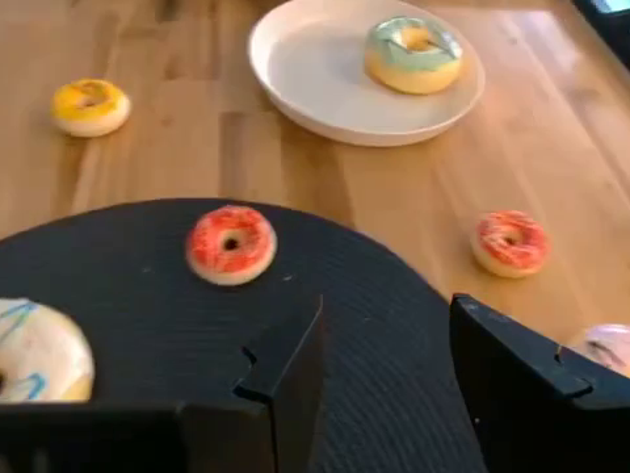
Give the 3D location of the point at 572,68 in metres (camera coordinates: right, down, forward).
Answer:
(0.258, -0.167, 0.401)

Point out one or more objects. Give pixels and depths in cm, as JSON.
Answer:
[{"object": "green-frosted donut", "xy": [412, 53], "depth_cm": 33.3}]

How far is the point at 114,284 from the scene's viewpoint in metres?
0.24

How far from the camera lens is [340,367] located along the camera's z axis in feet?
0.72

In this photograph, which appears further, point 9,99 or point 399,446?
point 9,99

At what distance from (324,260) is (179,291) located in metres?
0.08

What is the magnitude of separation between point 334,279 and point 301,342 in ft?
0.56

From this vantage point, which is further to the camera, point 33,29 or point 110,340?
point 33,29

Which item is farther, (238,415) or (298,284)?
(298,284)

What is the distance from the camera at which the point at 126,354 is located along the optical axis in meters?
0.22

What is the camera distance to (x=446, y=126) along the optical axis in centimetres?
31.0

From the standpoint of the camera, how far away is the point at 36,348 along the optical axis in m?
0.20

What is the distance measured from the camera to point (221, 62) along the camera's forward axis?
1.205ft

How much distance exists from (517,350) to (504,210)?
0.805 ft

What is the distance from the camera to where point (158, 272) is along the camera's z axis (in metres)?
0.25

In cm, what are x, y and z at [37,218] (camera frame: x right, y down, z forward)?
(-16.5, -1.1, 26.8)

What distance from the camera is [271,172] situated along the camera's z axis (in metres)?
0.30

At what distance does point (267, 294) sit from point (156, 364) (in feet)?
0.21
